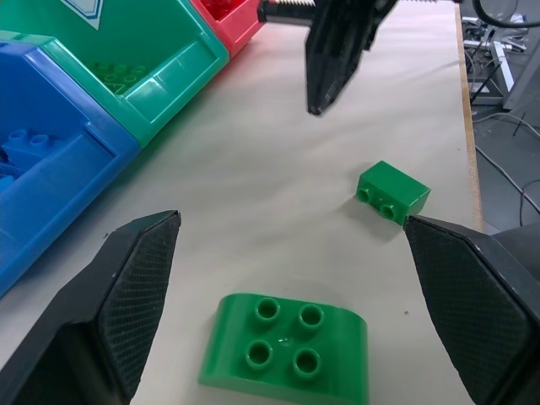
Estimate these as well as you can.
Seen from the camera, which is farther off, the spot at pixel 350,60 or the spot at pixel 423,71? Answer in a sentence. Of the spot at pixel 350,60 and the spot at pixel 423,71, the camera is farther from the spot at pixel 423,71.
i need the depth for the spot at pixel 114,123
(Unit: cm) Answer in a sentence. Seen from the camera, the spot at pixel 114,123 lies at a depth of 17.1 centimeters.
Looking at this photo, what's the depth of the spot at pixel 21,246 (cm)? Answer in a sentence. Seen from the camera, the spot at pixel 21,246 lies at a depth of 13.4 centimeters.
What's the camera depth reading for the spot at pixel 157,239 (cm)? Answer in a sentence. From the lens, the spot at pixel 157,239 is about 8.4 centimeters away.
Is the spot at pixel 321,60 farther from the camera than the spot at pixel 302,137, or is it the other way around? Answer in a sentence. Checking the spot at pixel 321,60 against the spot at pixel 302,137, the farther from the camera turns out to be the spot at pixel 302,137.
The spot at pixel 157,239 to the spot at pixel 350,60, how far (cm)? Answer in a sentence. Going straight from the spot at pixel 157,239 to the spot at pixel 350,60 covers 14.3 centimeters.
The spot at pixel 302,137 to the spot at pixel 321,60, how far (cm)? Answer in a sentence. The straight-line distance between the spot at pixel 302,137 and the spot at pixel 321,60 is 6.6 centimeters.
